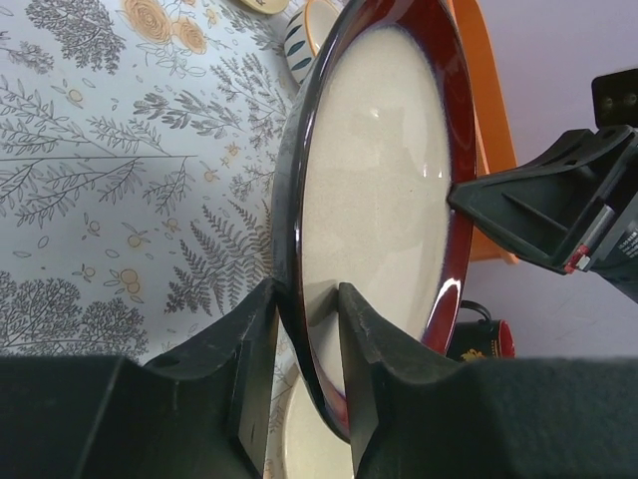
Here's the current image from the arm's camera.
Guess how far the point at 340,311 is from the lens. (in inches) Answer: 5.0 inches.
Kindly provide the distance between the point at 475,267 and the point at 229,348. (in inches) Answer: 26.9 inches.
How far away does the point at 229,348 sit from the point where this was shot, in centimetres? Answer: 8.3 centimetres.
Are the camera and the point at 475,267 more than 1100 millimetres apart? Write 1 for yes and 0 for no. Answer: 0
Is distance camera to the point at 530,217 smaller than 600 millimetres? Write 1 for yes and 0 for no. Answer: 1
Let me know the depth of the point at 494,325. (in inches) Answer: 22.9 inches.
